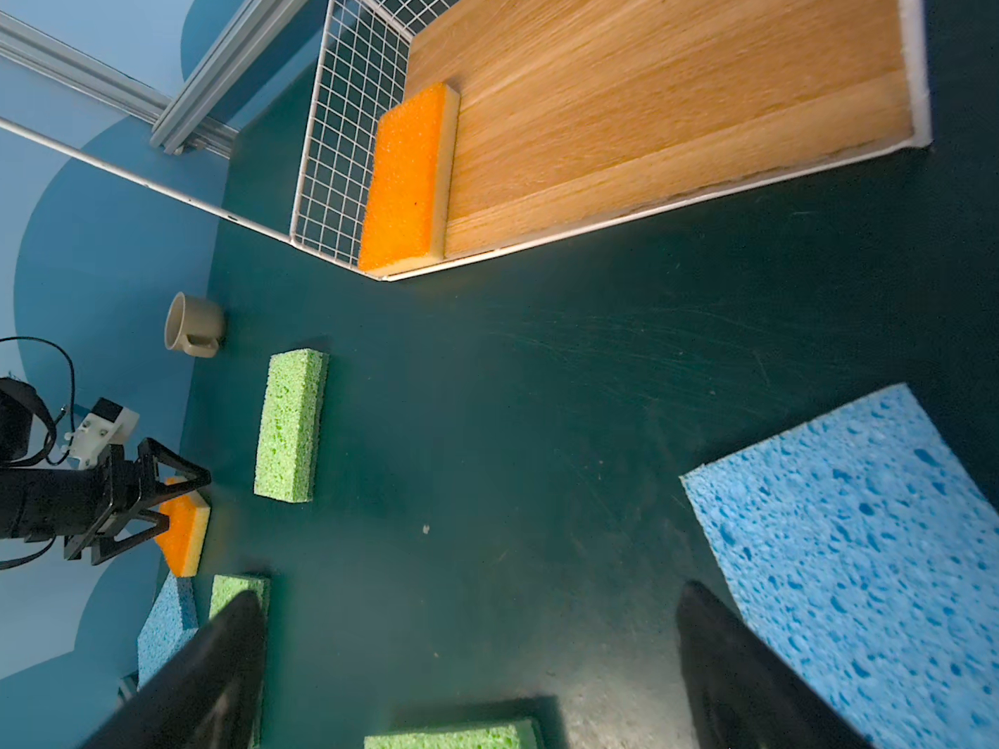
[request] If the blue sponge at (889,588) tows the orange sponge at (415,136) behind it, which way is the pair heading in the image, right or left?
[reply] Right
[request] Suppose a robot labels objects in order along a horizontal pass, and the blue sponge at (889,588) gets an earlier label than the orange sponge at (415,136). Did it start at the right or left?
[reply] Right
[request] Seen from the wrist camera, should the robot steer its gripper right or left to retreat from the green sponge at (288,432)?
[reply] Right
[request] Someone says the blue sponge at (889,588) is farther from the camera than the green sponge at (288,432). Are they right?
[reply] No
